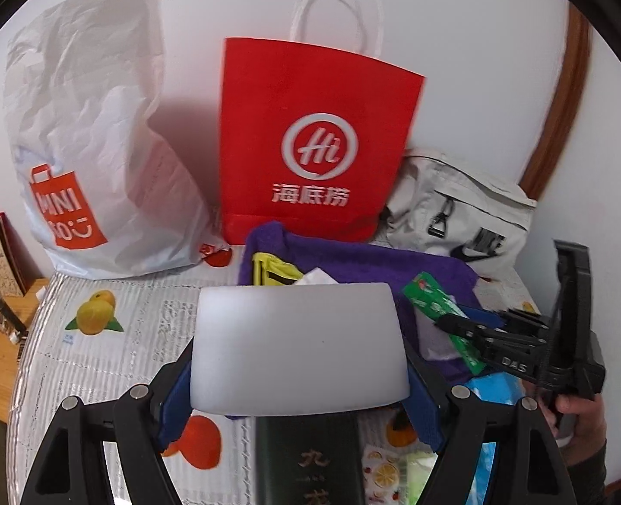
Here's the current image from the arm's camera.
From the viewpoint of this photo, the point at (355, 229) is 0.388 meters away.
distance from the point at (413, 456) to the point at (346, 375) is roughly 0.203 meters
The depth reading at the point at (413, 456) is 0.185 meters.
